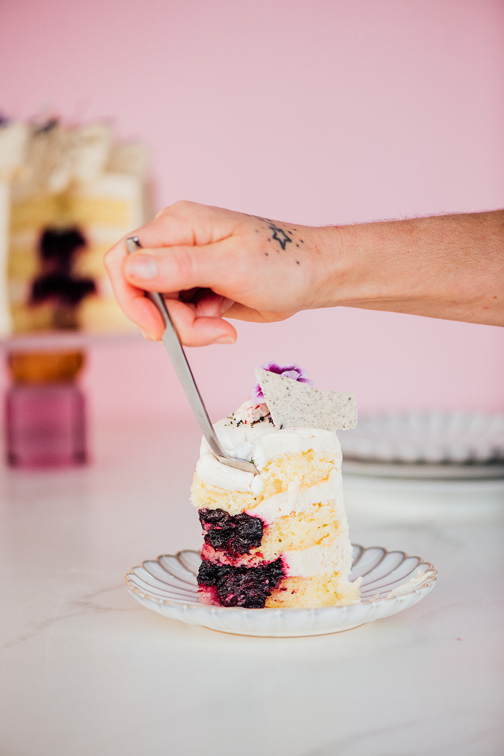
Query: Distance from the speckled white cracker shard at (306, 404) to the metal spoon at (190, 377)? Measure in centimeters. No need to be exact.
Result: Roughly 9 centimetres.
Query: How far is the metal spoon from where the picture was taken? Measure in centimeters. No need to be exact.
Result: Somewhere near 65 centimetres.
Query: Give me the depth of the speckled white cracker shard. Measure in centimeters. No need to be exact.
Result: 70 centimetres from the camera.
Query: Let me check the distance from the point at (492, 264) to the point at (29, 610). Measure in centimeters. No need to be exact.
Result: Approximately 40 centimetres.
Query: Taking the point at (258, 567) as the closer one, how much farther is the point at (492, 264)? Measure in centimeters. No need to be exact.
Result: I'd say 16 centimetres.
